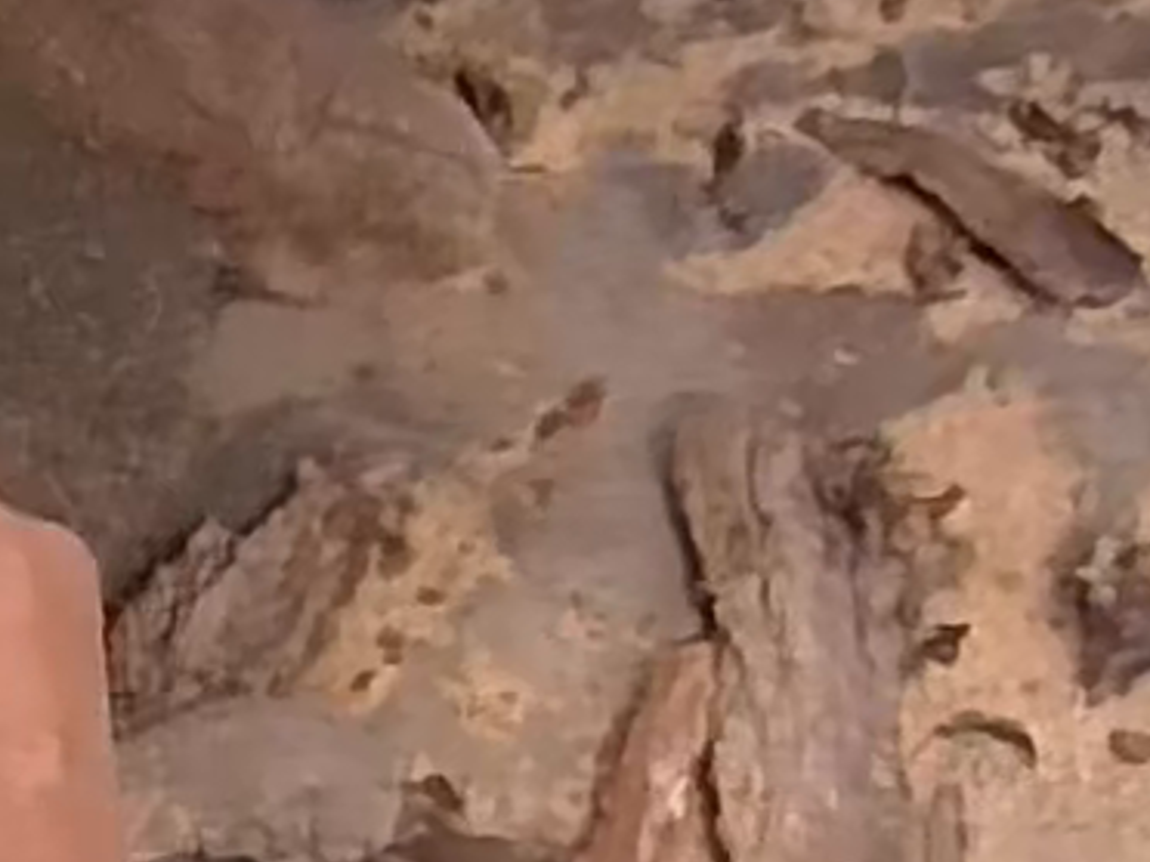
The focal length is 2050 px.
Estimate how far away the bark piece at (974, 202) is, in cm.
89.0
